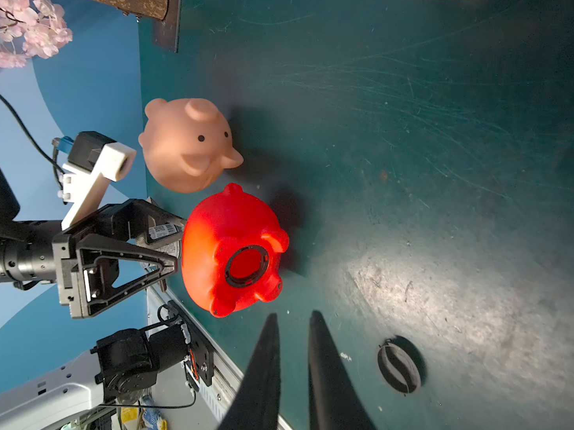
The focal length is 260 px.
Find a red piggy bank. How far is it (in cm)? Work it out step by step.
Position in the image: (233, 236)
Endpoints: (201, 202), (259, 300)
Size in the image = sqrt((259 - 201)^2 + (300 - 202)^2) = 114 px
True size: about 10.9 cm
Depth = focal length * true size / size in the image = 260 * 10.9 / 114 = 24.9 cm
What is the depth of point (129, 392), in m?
0.437
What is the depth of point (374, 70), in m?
0.209
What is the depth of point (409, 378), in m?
0.202
